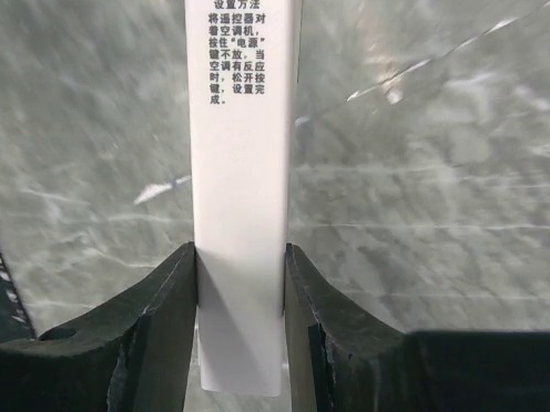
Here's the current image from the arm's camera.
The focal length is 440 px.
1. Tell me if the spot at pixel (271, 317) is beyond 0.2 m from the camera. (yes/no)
No.
